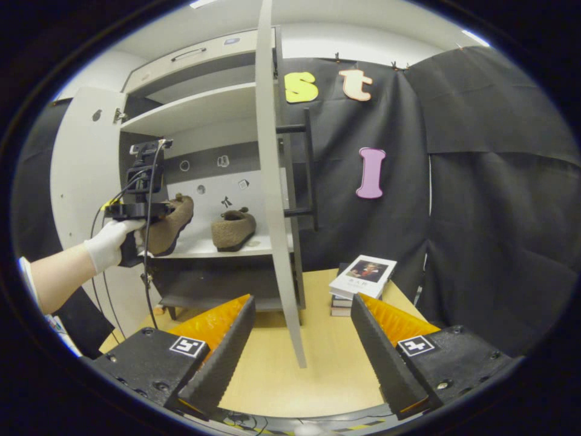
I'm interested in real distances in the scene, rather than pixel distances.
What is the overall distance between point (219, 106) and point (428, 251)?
4.184 ft

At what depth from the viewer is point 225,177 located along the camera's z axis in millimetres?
684

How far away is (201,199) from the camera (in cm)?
69.9

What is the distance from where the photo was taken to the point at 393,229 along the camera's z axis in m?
0.943

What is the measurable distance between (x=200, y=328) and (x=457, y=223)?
1054 mm

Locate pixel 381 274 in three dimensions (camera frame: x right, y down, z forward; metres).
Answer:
(0.322, 0.227, 0.605)

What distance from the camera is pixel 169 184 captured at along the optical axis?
2.174 feet

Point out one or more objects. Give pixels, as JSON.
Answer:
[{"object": "pale wooden counter", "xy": [330, 369]}]

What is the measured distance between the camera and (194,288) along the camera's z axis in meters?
0.586

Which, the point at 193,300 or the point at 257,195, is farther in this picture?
the point at 257,195

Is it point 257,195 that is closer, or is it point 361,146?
point 257,195

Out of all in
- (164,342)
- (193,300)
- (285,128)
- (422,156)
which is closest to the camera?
(164,342)

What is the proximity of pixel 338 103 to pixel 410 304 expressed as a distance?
3.599 ft

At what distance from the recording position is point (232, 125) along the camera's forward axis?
2.063ft

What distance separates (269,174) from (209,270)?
70.3 cm

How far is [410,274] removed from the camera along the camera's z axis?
3.248ft

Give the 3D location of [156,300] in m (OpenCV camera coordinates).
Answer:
(-0.446, 0.301, 0.463)

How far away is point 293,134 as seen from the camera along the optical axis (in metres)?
0.880
